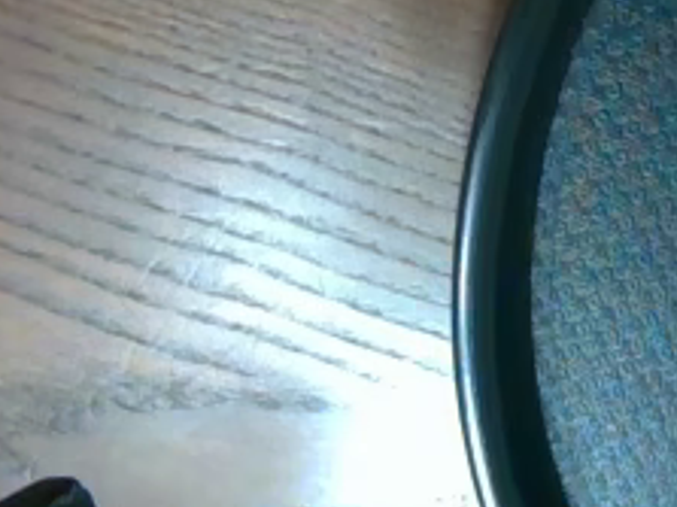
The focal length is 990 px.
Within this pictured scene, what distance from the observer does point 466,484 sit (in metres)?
0.238

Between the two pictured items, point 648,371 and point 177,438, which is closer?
point 648,371

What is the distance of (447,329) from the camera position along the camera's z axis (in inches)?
8.87

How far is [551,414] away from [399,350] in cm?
3.7

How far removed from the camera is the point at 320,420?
0.778 feet

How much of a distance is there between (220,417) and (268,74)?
80 mm

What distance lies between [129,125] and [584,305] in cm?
10.4

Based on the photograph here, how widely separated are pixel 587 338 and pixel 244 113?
8.9cm

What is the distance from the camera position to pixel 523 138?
0.642 ft

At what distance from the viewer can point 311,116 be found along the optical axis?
21.3 cm

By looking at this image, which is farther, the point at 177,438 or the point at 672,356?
the point at 177,438

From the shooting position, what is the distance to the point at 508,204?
0.201 meters

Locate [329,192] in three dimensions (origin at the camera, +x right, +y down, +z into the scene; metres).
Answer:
(-0.001, -0.013, 0.219)

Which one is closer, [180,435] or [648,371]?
[648,371]

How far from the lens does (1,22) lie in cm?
21.7

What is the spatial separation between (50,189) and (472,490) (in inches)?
4.55

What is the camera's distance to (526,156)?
0.653ft

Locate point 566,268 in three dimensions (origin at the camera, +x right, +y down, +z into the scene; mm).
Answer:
(50, 4, 212)

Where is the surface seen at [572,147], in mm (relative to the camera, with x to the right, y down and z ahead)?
(49, -22, 203)

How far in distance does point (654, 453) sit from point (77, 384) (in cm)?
13.2

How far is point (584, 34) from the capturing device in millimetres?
195
